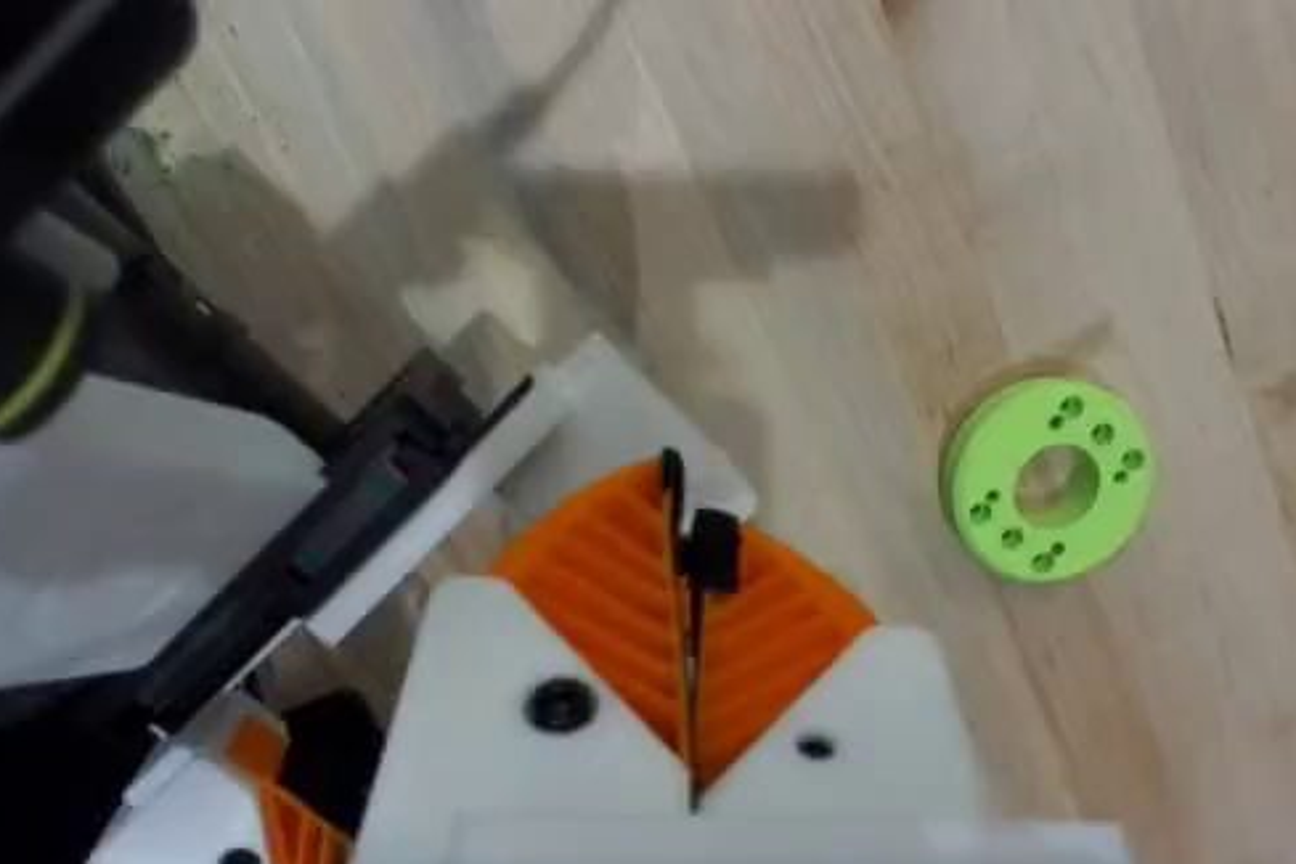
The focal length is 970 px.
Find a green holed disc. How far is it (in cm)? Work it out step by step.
Location: (1042, 539)
Edge pixels: (973, 552), (1122, 404)
Apparent span = sqrt((1122 - 973)**2 + (552 - 404)**2) = 210 px
Physical span ~ 8.6 cm
Depth = focal length * physical span / apparent span = 970 * 8.6 / 210 = 39.7 cm
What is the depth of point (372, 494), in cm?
19.7
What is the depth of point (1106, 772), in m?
0.473
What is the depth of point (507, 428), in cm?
20.0
